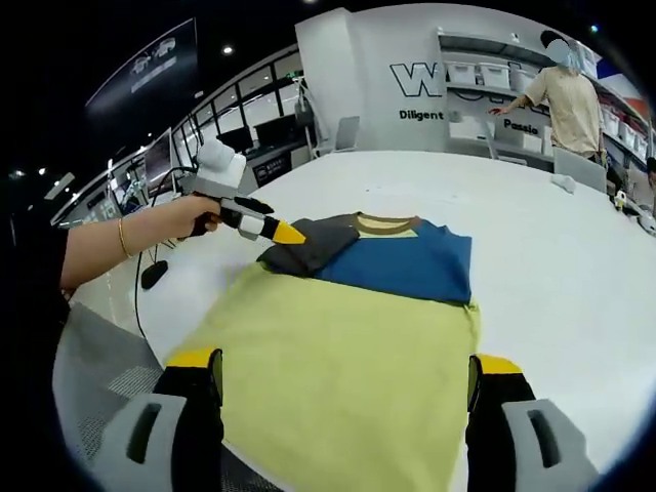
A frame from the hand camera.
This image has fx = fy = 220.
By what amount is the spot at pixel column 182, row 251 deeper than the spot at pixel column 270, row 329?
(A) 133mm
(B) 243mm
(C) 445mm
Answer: (B)
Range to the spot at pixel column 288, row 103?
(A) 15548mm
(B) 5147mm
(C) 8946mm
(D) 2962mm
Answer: (D)
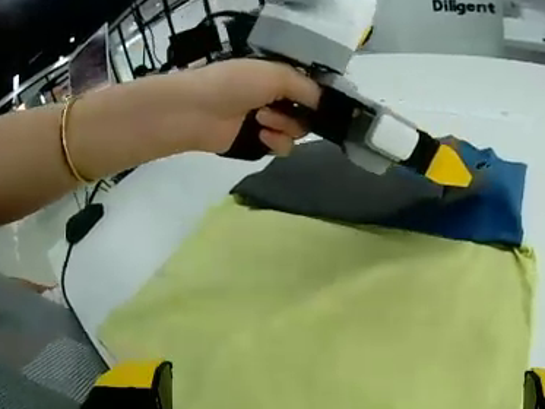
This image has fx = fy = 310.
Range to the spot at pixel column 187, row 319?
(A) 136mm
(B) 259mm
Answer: (B)
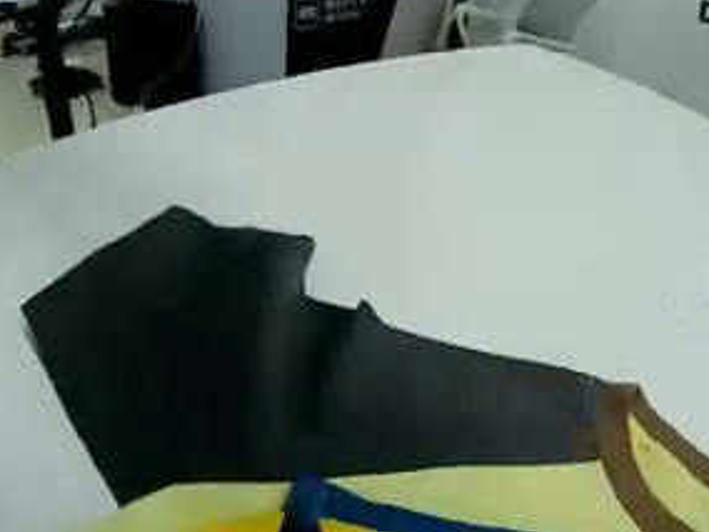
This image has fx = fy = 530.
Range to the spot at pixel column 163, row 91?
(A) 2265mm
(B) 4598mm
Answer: (A)
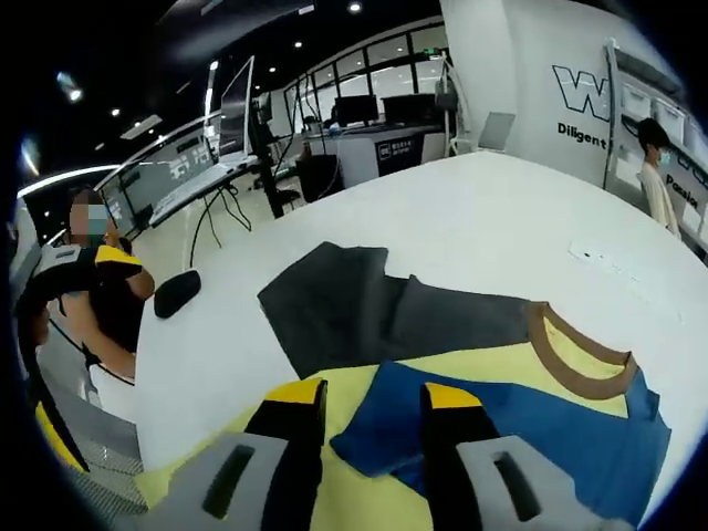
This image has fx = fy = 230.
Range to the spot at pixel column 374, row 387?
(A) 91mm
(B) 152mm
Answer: (B)
